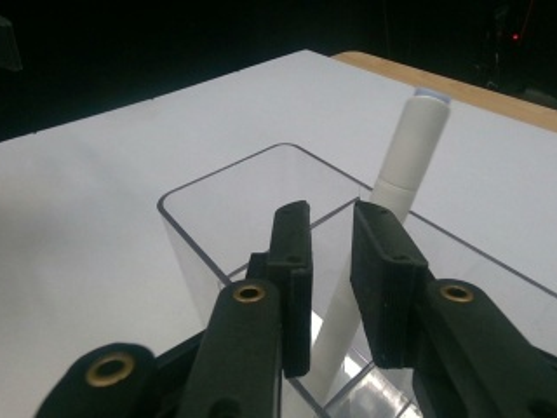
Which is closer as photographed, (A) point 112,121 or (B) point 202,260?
(B) point 202,260

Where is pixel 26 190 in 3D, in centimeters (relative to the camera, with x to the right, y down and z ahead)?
(-21.2, -1.5, 32.4)

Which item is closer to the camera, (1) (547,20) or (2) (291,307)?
(2) (291,307)

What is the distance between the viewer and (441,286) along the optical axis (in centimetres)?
6.9

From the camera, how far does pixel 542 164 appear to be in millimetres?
312

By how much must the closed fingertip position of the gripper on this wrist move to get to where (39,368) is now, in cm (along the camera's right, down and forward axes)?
(-13.6, 7.6, 8.6)

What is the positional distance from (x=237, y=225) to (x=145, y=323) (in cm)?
10.0

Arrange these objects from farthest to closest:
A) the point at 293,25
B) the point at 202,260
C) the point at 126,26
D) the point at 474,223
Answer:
the point at 293,25 → the point at 126,26 → the point at 474,223 → the point at 202,260

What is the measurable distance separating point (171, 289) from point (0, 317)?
0.097 meters

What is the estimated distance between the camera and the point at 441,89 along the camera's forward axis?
0.487 metres

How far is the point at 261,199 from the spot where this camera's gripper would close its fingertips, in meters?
0.053

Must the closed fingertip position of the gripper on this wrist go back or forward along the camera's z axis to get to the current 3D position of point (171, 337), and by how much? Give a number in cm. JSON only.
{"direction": "forward", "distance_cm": 9.6}

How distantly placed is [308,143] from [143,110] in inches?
8.19

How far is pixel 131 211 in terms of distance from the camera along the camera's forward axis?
0.971 ft

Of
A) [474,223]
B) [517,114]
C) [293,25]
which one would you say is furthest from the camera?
[293,25]

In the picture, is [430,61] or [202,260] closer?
[202,260]

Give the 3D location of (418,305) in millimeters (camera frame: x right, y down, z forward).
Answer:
(26, 18, 70)

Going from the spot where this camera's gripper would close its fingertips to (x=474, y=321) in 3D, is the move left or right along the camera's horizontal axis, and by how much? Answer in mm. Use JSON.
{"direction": "right", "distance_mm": 19}

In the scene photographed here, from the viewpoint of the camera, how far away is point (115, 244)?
268 mm

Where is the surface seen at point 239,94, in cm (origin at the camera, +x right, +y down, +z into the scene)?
(-4.7, -13.8, 46.1)

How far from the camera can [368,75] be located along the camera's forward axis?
485mm

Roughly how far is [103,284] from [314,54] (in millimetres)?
451

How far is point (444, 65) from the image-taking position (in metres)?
1.540

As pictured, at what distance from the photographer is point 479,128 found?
0.365m

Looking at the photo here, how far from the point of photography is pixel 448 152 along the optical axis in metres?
0.336

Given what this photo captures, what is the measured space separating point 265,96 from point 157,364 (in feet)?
1.395

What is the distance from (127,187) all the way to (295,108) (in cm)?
20.0
